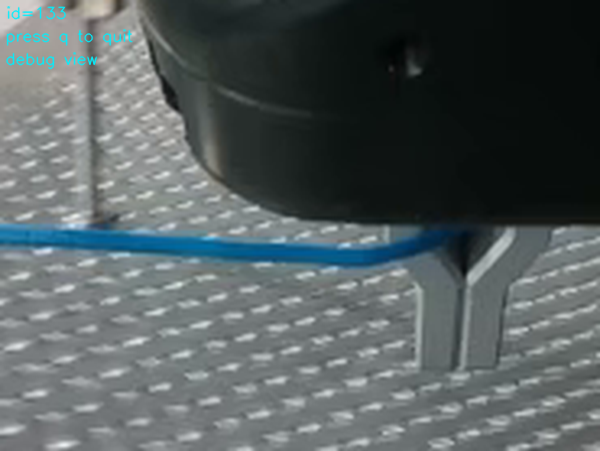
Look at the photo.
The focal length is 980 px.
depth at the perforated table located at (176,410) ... 377 mm
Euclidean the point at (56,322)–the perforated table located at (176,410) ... 68 mm
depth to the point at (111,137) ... 534 mm
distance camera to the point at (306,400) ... 386 mm
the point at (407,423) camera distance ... 382 mm
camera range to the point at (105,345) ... 401 mm
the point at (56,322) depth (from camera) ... 410 mm
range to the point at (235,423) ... 373 mm
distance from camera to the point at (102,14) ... 401 mm
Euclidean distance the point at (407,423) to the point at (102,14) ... 200 mm
